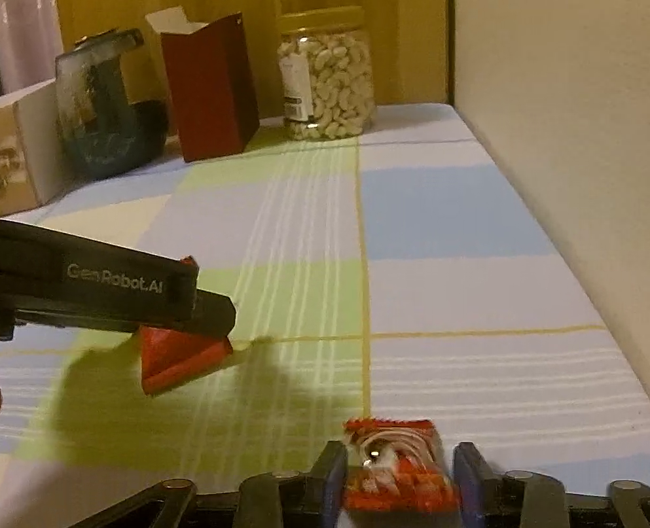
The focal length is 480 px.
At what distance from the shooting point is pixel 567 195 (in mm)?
266

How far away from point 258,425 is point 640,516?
154 mm

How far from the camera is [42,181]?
1.651ft

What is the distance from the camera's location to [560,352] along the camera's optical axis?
7.88 inches

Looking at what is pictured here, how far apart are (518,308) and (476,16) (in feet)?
1.137

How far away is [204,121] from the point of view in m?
0.482

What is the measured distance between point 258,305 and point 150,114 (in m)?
0.357

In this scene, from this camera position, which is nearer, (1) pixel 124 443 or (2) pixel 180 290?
(2) pixel 180 290

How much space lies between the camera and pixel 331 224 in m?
0.334

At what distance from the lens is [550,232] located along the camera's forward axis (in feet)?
0.964

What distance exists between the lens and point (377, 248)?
0.298 m

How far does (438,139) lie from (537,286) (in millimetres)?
262

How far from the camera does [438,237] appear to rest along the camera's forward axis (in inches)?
11.88

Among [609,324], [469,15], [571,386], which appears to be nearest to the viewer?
[571,386]

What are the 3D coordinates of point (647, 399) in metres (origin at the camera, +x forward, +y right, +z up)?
(0.167, 0.134, -0.053)

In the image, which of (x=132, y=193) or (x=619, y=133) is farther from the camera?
(x=132, y=193)

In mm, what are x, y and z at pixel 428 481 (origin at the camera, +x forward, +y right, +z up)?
(126, 28, -61)

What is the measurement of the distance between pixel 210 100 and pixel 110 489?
0.393 meters

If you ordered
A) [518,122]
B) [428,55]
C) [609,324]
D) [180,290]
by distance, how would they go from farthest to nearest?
[428,55], [518,122], [609,324], [180,290]

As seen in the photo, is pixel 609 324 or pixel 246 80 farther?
pixel 246 80

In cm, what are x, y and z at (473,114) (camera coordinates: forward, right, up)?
(49.5, 15.3, 16.4)

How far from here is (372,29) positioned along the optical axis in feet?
1.802

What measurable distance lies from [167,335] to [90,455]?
0.219 feet
